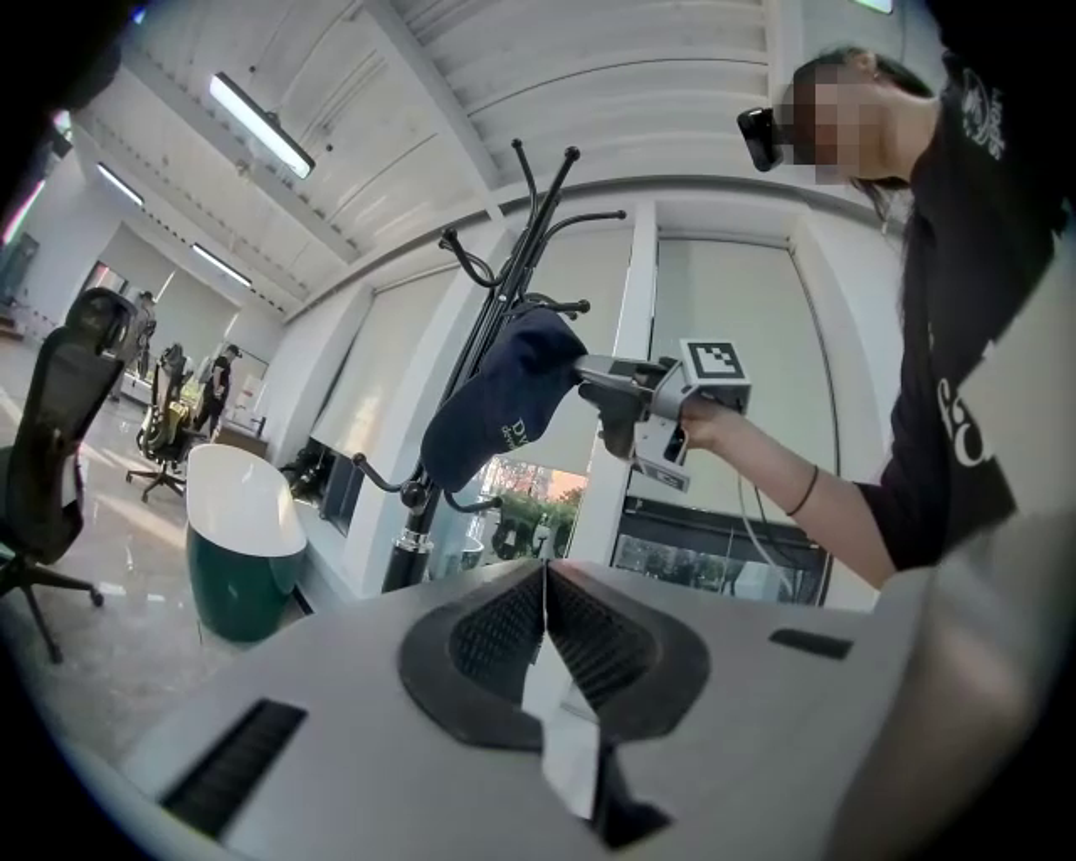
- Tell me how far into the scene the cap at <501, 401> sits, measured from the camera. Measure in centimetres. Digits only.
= 27.5
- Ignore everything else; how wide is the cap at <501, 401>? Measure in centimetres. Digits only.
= 10.7
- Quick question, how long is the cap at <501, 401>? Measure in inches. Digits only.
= 10.0
